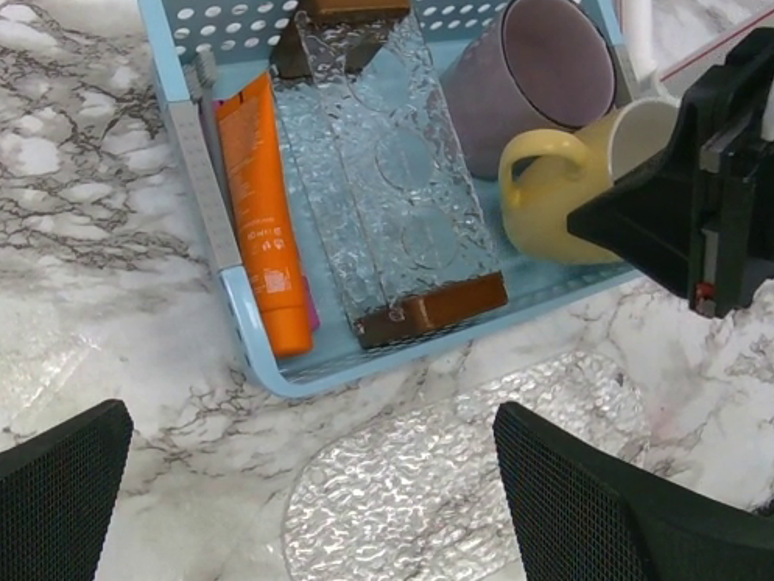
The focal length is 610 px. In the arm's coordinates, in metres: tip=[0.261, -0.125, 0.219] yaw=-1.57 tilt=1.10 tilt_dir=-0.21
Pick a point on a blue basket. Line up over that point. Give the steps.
Blue basket: at (231, 8)
Spot straight below the gripper: (186, 438)
Offset right in the image ~ 0.003 m
Offset up in the image ~ 0.221 m
Image right, in the arm's axes = (cos(yaw), sin(yaw)) = (cos(-1.57), sin(-1.57)) = (0.001, -1.000)
Image up, in the arm's axes = (-sin(yaw), cos(yaw)) = (1.000, 0.001)
Move = offset right * image right + offset up * image up = 0.003 * (0.001, -1.000) + 0.221 * (1.000, 0.001) = (0.221, -0.003) m
New position = tip + move = (0.261, -0.125) + (0.221, -0.003) = (0.482, -0.128) m
Length of the move = sqrt(0.221**2 + (-0.003)**2) = 0.221 m
Lined up to begin with (within 0.02 m)? 0.221 >= 0.02, so no
